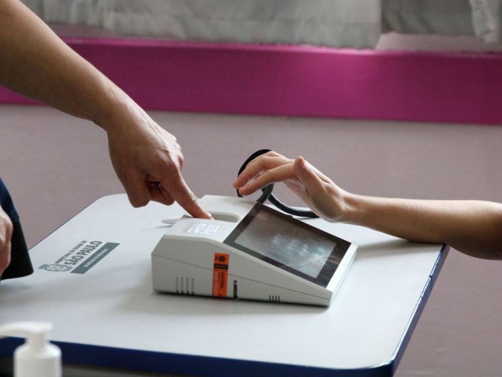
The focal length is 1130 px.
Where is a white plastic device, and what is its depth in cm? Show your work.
Pixel: (250, 256)
Edges: (153, 250), (350, 262)
Span in pixels = √((350 − 153)² + (262 − 250)²) = 197 px
True span ≈ 26.6 cm
Distance = focal length × true span ÷ span in pixels = 1130 × 26.6 ÷ 197 = 152.6 cm
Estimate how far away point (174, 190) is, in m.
1.680
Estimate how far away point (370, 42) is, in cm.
235.2
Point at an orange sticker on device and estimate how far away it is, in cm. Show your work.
Pixel: (220, 274)
Edges: (219, 296), (221, 252)
Span in pixels = √((221 − 219)² + (296 − 252)²) = 44 px
True span ≈ 5.9 cm
Distance = focal length × true span ÷ span in pixels = 1130 × 5.9 ÷ 44 = 151.5 cm
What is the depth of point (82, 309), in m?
1.508
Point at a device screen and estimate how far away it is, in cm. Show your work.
Pixel: (289, 243)
Edges: (238, 225), (339, 263)
Span in pixels = √((339 − 238)² + (263 − 225)²) = 108 px
True span ≈ 15.2 cm
Distance = focal length × true span ÷ span in pixels = 1130 × 15.2 ÷ 108 = 159.0 cm
